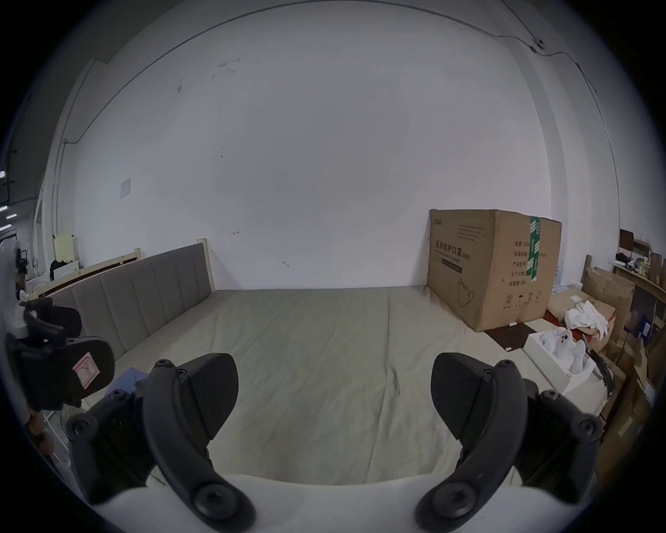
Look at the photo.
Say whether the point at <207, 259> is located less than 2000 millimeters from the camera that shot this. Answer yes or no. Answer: Yes
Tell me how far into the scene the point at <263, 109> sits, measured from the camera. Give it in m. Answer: Maybe 0.978 meters.
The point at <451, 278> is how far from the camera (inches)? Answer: Its depth is about 35.2 inches.
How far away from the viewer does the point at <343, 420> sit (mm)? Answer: 368 millimeters or so.
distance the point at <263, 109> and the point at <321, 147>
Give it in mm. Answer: Looks like 515 millimeters.
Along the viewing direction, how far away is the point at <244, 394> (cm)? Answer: Approximately 43.5 centimeters.
